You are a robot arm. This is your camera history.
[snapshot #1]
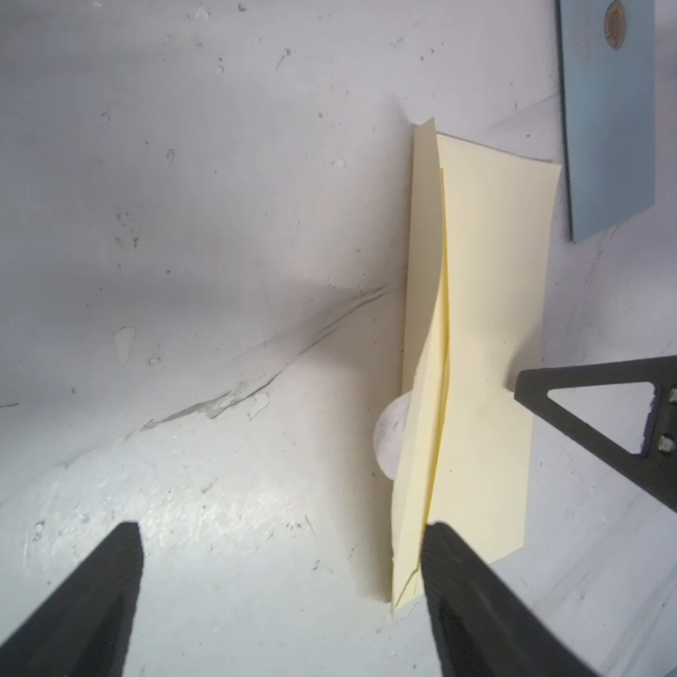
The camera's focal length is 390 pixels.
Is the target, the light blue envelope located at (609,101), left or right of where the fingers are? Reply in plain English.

right

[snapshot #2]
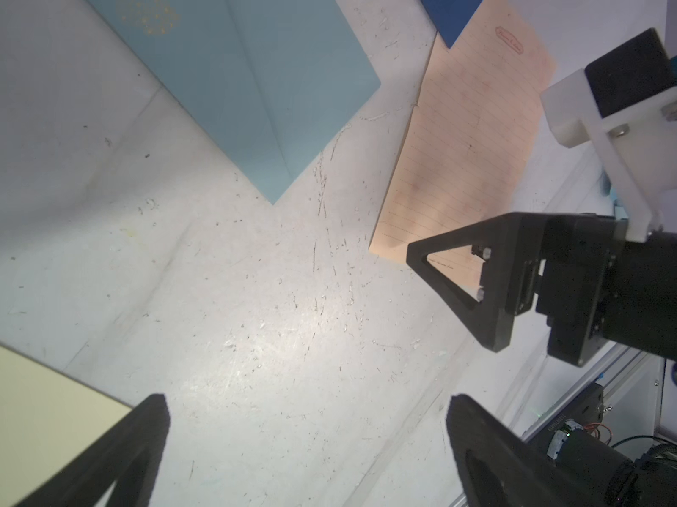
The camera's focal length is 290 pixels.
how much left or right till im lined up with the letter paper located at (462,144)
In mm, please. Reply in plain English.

Best guess: 126 millimeters right.

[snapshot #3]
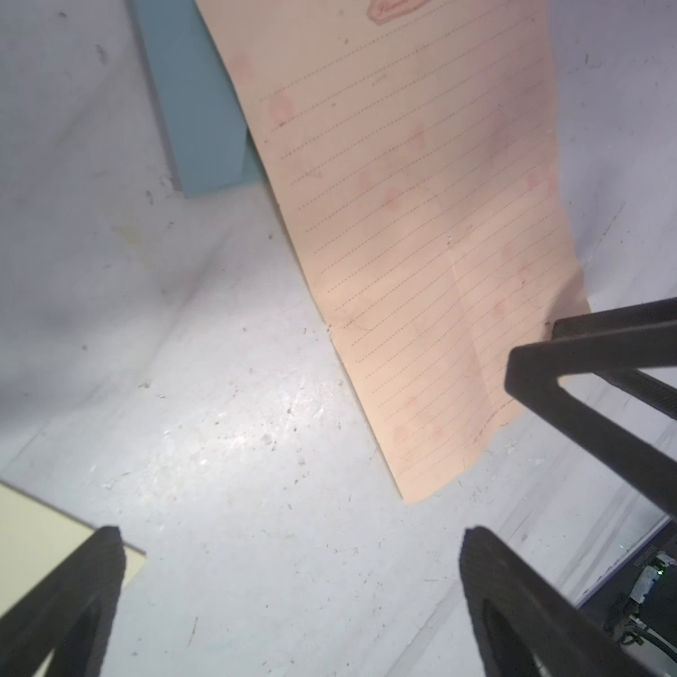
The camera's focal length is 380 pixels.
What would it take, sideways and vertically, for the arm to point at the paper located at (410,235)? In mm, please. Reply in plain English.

Shift 47 millimeters right and 51 millimeters up.

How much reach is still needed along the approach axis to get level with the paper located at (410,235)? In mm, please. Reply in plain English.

96 millimeters along the approach axis.

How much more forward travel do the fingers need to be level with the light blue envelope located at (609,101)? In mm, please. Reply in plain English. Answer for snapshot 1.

Roughly 215 millimeters.

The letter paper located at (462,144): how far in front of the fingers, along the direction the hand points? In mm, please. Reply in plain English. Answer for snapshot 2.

The letter paper located at (462,144) is 187 millimeters ahead.

